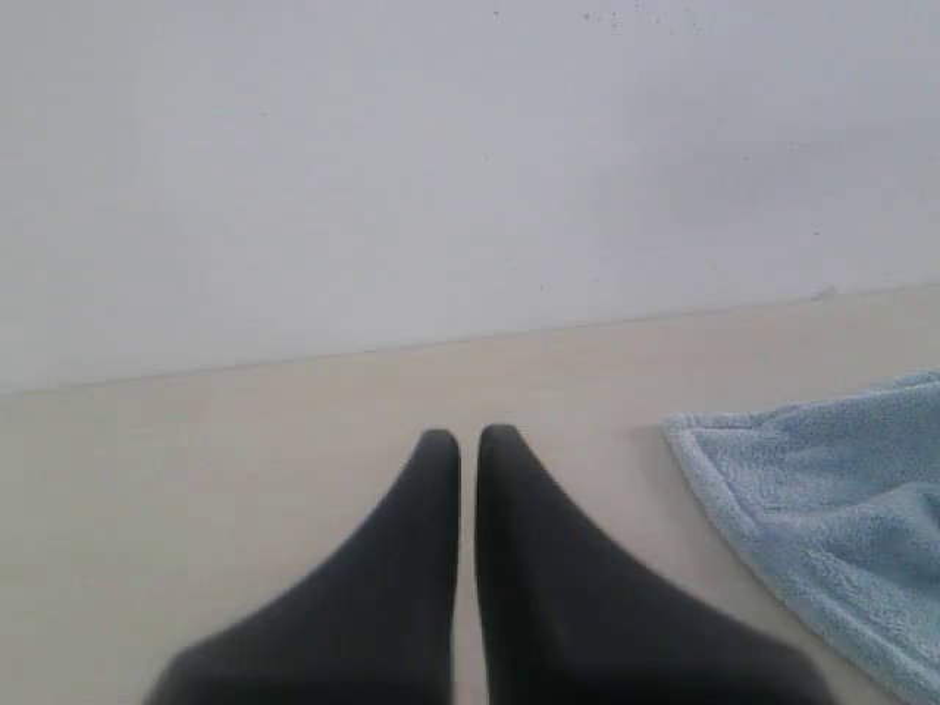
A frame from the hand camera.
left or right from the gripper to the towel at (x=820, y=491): right
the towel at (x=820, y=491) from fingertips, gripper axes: 0.210 m to the right; 0.178 m down; 0.273 m forward
